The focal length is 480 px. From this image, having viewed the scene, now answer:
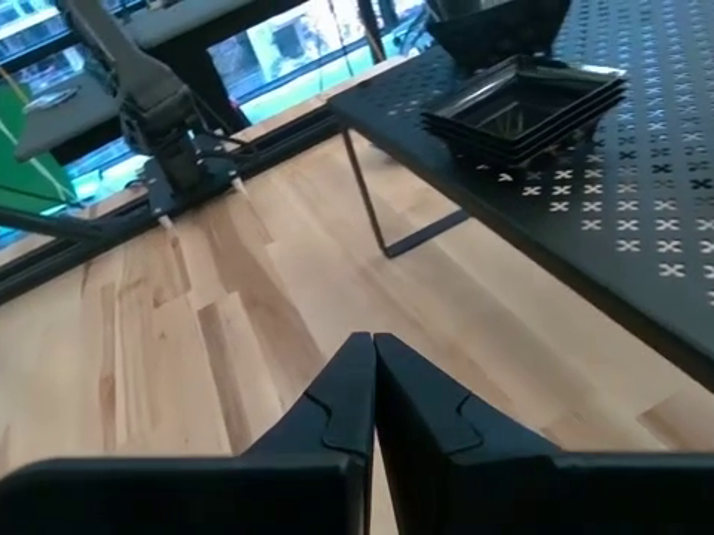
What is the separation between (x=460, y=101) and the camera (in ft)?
0.787

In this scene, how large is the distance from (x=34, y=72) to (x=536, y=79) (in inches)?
137.00

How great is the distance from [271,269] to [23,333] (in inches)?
12.20

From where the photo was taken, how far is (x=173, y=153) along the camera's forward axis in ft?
1.989

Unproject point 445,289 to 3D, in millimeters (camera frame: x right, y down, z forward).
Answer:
(70, 17, 390)

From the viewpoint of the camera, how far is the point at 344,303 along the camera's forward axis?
41.2 centimetres

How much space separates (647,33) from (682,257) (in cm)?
19.2

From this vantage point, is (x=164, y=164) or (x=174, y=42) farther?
(x=174, y=42)

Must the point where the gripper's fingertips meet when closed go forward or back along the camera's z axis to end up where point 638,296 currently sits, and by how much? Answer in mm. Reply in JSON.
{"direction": "forward", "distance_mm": 38}

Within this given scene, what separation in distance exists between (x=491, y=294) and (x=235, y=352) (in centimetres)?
21.4

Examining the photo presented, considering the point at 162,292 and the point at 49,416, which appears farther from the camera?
the point at 162,292

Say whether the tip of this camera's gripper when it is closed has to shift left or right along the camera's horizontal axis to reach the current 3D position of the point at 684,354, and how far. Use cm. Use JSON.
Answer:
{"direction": "right", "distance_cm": 8.4}

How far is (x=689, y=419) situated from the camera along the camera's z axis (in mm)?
267

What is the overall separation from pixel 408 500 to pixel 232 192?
0.601m

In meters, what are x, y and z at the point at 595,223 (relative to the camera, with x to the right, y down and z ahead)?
(0.085, -0.016, 0.176)

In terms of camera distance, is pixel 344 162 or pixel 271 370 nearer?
pixel 271 370

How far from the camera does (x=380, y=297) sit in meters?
0.404

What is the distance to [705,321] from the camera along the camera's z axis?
13.5 centimetres

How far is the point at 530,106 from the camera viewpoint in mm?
232

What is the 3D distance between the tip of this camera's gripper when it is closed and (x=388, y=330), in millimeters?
268

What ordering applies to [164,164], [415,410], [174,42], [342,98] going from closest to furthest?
[415,410] < [342,98] < [164,164] < [174,42]

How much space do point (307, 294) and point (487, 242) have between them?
16.3 cm

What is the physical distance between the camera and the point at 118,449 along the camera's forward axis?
1.185 feet

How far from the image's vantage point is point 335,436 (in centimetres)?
6.1

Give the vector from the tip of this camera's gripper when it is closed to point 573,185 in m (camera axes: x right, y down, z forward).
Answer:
(0.081, -0.051, 0.086)

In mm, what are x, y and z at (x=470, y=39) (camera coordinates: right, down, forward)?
(69, -139, 296)

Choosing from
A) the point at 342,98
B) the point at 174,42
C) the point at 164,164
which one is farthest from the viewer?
the point at 174,42
